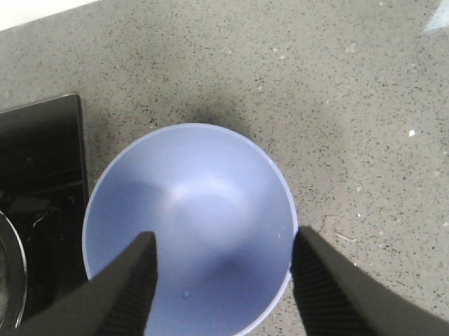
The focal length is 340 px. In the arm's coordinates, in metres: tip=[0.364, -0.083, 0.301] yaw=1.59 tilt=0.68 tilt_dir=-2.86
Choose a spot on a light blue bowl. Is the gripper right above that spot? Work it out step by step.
Light blue bowl: at (193, 183)
Where the gripper would land: (269, 257)
Gap right in the picture ≈ -0.065 m
Gap up in the picture ≈ 0.065 m
Picture right, in the arm's axes = (cos(yaw), sin(yaw)) = (cos(1.59), sin(1.59)) = (-0.019, 1.000)
Picture up, in the arm's axes = (-sin(yaw), cos(yaw)) = (-1.000, -0.019)
Move = gap right * picture right + gap up * picture up = -0.065 * (-0.019, 1.000) + 0.065 * (-1.000, -0.019) = (-0.064, -0.066) m
Goal = tip + move = (0.364, -0.083) + (-0.064, -0.066) = (0.300, -0.149) m
Distance to move = sqrt((-0.064)^2 + (-0.066)^2) = 0.092 m
Lined up (within 0.02 m)? 0.092 >= 0.02, so no
